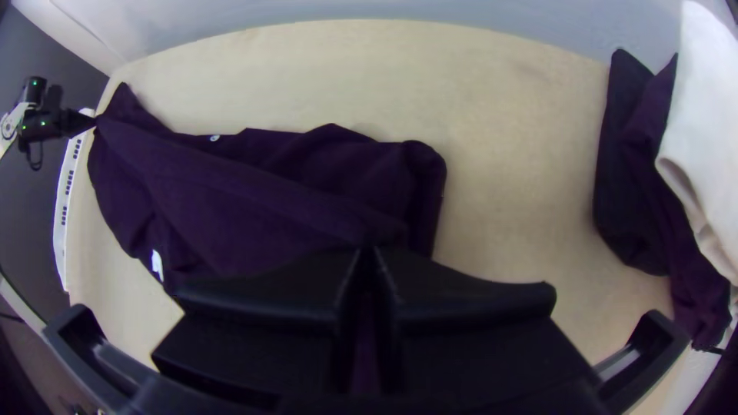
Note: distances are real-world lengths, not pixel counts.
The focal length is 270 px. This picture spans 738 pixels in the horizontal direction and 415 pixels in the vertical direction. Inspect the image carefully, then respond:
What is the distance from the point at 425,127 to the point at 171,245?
8.72 inches

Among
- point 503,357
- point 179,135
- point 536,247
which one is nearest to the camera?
point 503,357

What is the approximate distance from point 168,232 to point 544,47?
0.36m

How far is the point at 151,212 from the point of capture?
7.11 inches

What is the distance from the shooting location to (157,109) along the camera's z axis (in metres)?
0.28

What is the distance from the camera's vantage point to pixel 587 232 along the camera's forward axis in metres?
0.14

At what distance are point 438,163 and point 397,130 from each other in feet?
0.16

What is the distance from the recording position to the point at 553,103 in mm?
169

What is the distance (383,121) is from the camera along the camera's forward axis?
19.5cm

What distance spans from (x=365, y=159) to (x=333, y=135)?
30mm

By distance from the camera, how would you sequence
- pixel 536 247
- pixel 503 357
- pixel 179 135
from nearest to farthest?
pixel 503 357 → pixel 536 247 → pixel 179 135

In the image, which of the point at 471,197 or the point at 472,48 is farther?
the point at 472,48

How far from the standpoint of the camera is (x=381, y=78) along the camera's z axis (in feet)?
0.67

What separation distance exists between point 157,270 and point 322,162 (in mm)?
187

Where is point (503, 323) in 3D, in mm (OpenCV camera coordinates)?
(24, 27, 38)

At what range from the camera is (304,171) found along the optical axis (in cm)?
17.1

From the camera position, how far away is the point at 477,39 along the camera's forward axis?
0.20 m

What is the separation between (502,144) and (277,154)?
160 mm

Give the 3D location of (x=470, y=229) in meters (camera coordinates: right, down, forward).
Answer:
(0.066, 0.035, 0.163)

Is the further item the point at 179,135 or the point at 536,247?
the point at 179,135

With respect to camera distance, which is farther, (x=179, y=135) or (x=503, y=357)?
(x=179, y=135)

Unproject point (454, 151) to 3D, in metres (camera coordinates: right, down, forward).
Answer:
(0.059, -0.018, 0.178)

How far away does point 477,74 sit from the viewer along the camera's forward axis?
0.617 feet
